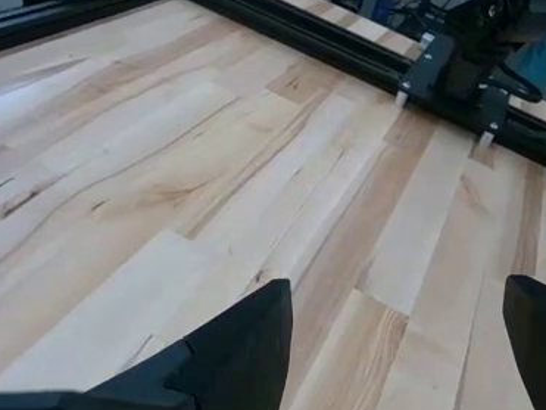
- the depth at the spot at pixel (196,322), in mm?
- Around 290 mm.
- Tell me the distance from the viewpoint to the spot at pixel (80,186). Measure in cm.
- The spot at pixel (80,186) sits about 35.4 cm away.
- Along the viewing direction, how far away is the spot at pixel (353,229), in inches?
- The depth is 14.6 in.
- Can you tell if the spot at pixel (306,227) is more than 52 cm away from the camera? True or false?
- false
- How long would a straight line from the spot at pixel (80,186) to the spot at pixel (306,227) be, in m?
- The distance is about 0.159 m.
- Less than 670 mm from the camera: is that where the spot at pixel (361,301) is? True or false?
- true
